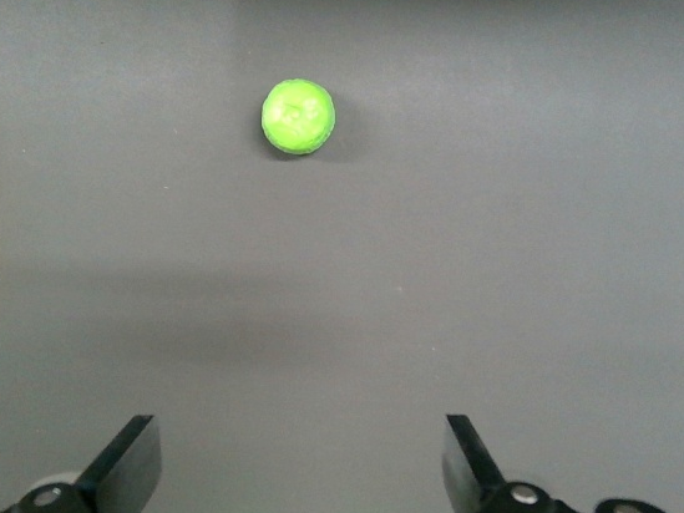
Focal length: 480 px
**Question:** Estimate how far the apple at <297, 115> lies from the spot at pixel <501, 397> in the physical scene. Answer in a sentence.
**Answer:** The segment joining the spot at pixel <501, 397> and the apple at <297, 115> has a length of 41.8 cm.

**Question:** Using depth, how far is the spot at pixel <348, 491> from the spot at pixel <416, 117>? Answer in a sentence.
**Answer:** distance from the spot at pixel <348, 491> to the spot at pixel <416, 117> is roughly 47.7 cm

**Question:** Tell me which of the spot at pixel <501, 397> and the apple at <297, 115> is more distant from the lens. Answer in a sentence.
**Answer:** Depth comparison of the spot at pixel <501, 397> and the apple at <297, 115>: the farther is the spot at pixel <501, 397>.

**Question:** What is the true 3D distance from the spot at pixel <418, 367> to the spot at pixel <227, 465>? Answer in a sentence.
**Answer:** The straight-line distance between the spot at pixel <418, 367> and the spot at pixel <227, 465> is 27.9 cm.

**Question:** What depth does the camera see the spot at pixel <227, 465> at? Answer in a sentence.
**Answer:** Seen from the camera, the spot at pixel <227, 465> lies at a depth of 61.8 cm.

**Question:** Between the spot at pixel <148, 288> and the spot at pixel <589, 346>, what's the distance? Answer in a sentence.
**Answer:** The spot at pixel <148, 288> and the spot at pixel <589, 346> sit about 53.3 cm from each other.

